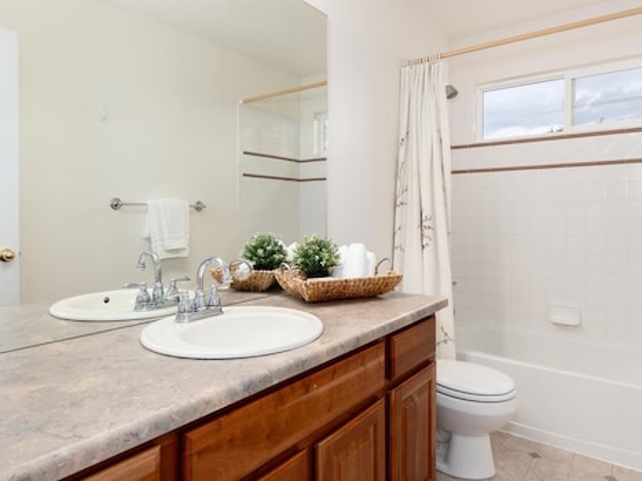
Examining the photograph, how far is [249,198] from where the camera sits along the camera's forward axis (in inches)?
66.4

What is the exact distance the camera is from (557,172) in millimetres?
2851

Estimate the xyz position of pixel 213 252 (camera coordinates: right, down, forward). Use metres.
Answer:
(-0.38, 0.04, 1.54)

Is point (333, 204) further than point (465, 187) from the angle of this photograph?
No

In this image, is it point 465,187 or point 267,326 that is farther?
point 465,187

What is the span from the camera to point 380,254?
2523mm

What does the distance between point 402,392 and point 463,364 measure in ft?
2.91

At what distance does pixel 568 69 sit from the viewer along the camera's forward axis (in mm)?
2819

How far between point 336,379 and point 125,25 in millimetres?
1163

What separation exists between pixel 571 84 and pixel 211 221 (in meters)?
2.60

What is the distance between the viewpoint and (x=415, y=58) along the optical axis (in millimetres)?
2716

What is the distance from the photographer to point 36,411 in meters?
0.69

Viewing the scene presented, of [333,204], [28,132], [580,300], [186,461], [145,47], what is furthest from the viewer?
[580,300]

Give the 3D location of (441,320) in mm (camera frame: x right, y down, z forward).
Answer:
(675, 446, 2427)

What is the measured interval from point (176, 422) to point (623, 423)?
221cm

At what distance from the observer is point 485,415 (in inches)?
73.6

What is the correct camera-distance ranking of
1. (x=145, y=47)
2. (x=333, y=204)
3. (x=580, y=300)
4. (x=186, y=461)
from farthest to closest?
(x=580, y=300) > (x=333, y=204) > (x=145, y=47) > (x=186, y=461)

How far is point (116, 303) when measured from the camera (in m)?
1.27

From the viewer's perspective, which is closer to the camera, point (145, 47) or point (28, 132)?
point (28, 132)

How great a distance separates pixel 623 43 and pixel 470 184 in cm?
124

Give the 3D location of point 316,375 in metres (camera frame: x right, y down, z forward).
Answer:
(-0.01, 0.33, 1.06)

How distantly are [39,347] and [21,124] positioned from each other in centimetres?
53

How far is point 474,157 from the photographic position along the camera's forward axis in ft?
10.4
